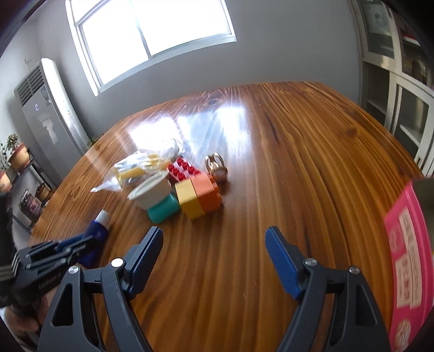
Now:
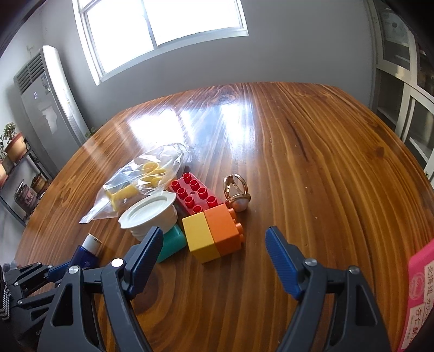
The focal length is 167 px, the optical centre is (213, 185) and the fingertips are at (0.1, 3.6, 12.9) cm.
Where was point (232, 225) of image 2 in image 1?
[210, 185]
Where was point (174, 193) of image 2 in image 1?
[169, 171]
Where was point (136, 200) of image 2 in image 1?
[139, 180]
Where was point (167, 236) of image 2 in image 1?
[164, 202]
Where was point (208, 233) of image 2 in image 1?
[193, 191]
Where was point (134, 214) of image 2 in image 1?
[138, 190]
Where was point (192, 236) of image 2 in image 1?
[181, 195]
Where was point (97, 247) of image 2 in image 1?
[108, 221]
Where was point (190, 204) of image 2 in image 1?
[181, 178]
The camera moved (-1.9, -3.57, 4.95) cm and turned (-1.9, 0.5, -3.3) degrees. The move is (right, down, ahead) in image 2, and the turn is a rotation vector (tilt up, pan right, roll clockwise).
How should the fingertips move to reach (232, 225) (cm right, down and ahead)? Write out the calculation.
In image 1: (210, 185)
Lens distortion: small
Corrected for the turn = (210, 185) rotated by (1.9, -0.5, 3.3) degrees = (209, 179)
Parallax in y = 179 - 225 = -46 px
Pixels from centre = 179 - 185 = -6 px
Depth = (focal length * move down - pixels from centre * move ahead) / parallax = (167 * (-3.57) - (-6) * 4.95) / (-46) = (-596.19 - (-29.7)) / (-46) = -566.49 / (-46) = 12.3 cm
Right of the camera ~ 1.4 cm
Down from the camera ~ 3.1 cm
From the fingertips = (right, down, depth) - fingertips = (1.4, 3.1, 12.3) - (0.1, 3.6, 12.9) = (1.3, -0.5, -0.6) cm
Between the fingers? yes
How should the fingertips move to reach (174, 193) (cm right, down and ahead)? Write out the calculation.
In image 1: (169, 171)
Lens distortion: small
Corrected for the turn = (169, 171) rotated by (1.9, -0.5, 3.3) degrees = (168, 163)
Parallax in y = 163 - 193 = -30 px
Pixels from centre = 163 - 185 = -22 px
Depth = (focal length * move down - pixels from centre * move ahead) / parallax = (167 * (-3.57) - (-22) * 4.95) / (-30) = (-596.19 - (-108.9)) / (-30) = -487.29 / (-30) = 16.2 cm
Right of the camera = (x - centre x) * depth / focal length = (174 - 213) * 16.2 / 167 = -3.8 cm
Down from the camera = (y - centre y) * depth / focal length = (193 - 185) * 16.2 / 167 = 0.8 cm
From the fingertips = (right, down, depth) - fingertips = (-3.8, 0.8, 16.2) - (0.1, 3.6, 12.9) = (-3.9, -2.8, 3.3) cm
Between the fingers? no
